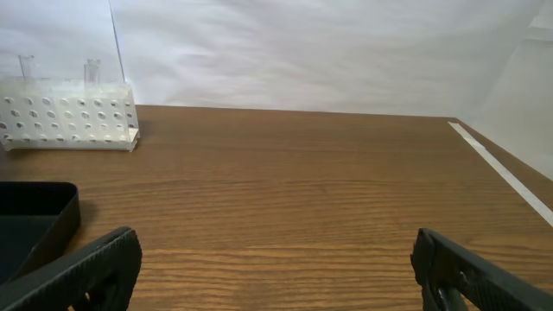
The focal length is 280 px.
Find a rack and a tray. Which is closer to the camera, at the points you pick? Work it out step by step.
Rack: pixel (70, 121), depth ≈ 41.6 cm
Tray: pixel (39, 215), depth ≈ 31.7 cm
Comparison: 31.7 < 41.6
Closer: tray
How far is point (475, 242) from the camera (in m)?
0.353
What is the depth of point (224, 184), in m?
0.401
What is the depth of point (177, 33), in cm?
53.5
